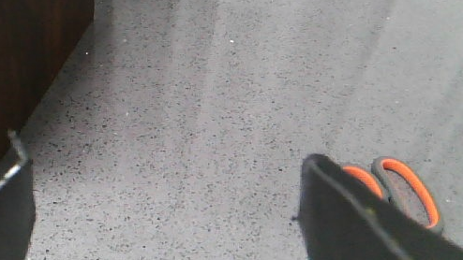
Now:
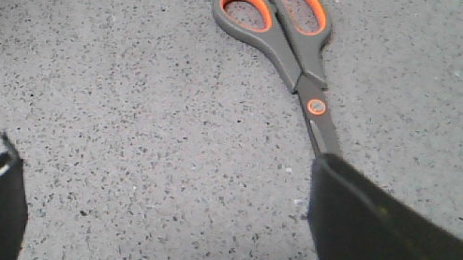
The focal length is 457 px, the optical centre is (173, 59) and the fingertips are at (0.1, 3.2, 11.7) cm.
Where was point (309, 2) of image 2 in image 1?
[421, 195]
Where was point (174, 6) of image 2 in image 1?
[291, 168]
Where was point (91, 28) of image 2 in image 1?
[215, 170]
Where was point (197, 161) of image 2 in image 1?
out of view
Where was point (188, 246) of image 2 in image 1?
out of view
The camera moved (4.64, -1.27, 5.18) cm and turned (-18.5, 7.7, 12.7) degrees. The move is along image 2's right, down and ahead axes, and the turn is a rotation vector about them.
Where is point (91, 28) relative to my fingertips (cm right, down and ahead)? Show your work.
Same point in image 1: (215, 170)
Lens distortion: small
Corrected for the turn = (215, 170) rotated by (18.5, -7.7, -12.7) degrees = (160, 16)
Shift in x = 160 − 91 = 69 px
Pixels from centre = 160 − 173 = -13 px
Depth = (focal length × move right − pixels from centre × move ahead) ÷ shift = (457 × 4.64 − (-13) × 5.18) ÷ 69 = (2120.48 − (-67.34)) ÷ 69 = 2187.82 ÷ 69 = 31.7 cm
Right of the camera = (x − centre x) × depth ÷ focal length = (91 − 173) × 31.7 ÷ 457 = -5.7 cm
Down from the camera = (y − centre y) × depth ÷ focal length = (28 − 59) × 31.7 ÷ 457 = -2.2 cm
Offset = (right, down, depth) − fingertips = (-5.7, -2.2, 31.7) − (0.1, 3.2, 11.7) = (-5.8, -5.4, 20.0) cm
Is that point where the fingertips would close? no
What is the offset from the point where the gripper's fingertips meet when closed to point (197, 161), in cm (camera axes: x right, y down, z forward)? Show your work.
Same point in image 1: out of view, so can't triangulate
Depth by eye ≈ 26.4 cm
Right of the camera = (x − centre x) × depth ÷ focal length = (197 − 173) × 26.4 ÷ 457 = 1.4 cm
Down from the camera = (y − centre y) × depth ÷ focal length = (161 − 59) × 26.4 ÷ 457 = 5.9 cm
Offset = (right, down, depth) − fingertips = (1.4, 5.9, 26.4) − (0.1, 3.2, 11.7) = (1.3, 2.7, 14.7) cm
Is that point where the fingertips would close? no
